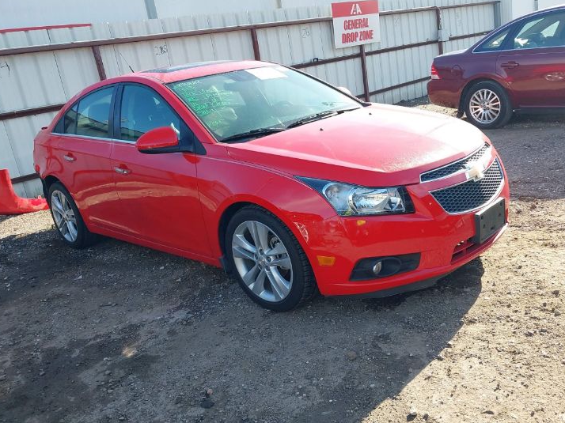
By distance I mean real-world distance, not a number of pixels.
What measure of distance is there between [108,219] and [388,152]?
9.26ft

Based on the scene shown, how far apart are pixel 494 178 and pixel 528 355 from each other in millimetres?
1329

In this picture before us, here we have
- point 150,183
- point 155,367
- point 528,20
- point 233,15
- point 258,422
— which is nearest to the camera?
point 258,422

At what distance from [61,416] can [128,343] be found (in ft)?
2.58

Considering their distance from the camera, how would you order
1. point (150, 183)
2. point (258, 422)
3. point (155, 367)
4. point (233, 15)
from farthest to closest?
1. point (233, 15)
2. point (150, 183)
3. point (155, 367)
4. point (258, 422)

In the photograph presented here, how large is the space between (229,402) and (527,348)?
164cm

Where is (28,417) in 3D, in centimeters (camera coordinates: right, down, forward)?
(-144, 116, 336)

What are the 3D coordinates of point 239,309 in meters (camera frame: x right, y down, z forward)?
(-0.31, 0.70, 4.20)

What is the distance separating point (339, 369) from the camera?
10.7 ft

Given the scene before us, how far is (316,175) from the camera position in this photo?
357 cm

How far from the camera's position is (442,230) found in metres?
3.50

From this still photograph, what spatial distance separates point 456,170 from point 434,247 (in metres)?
0.53

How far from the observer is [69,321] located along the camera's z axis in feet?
14.9

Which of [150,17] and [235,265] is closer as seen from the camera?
[235,265]

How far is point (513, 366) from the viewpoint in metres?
3.03

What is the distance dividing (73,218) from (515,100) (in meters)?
6.29

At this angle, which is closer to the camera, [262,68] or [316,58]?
[262,68]

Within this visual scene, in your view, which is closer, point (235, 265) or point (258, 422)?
point (258, 422)

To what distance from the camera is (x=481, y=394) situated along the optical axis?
286 cm

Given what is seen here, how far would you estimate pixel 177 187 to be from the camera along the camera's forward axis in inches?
171

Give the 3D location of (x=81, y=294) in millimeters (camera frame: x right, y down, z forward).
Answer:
(-1716, 711, 5058)

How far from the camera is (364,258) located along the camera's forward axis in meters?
3.50

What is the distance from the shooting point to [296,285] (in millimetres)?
3759
